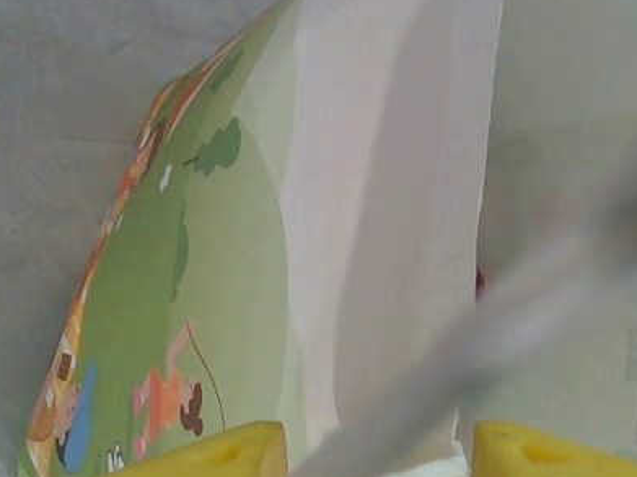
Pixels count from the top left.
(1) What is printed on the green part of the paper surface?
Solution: It has a cartoon outdoor scene with people and leafy shapes.
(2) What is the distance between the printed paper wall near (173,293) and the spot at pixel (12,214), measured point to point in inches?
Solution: It's about 6.0 in.
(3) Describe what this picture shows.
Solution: A gripper with yellow fingers is close to a curved paper or card sheet printed with a colourful cartoon scene, with a blurry pale strip crossing in front of it.
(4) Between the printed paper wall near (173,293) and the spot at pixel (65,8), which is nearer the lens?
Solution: It looks like the printed paper wall near (173,293) is nearer.
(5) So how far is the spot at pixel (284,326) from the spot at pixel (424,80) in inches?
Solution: About 2.1 in, straight-line.
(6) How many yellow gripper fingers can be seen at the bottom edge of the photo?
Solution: There are two yellow gripper fingers.
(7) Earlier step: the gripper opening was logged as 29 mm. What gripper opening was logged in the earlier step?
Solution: 29 mm
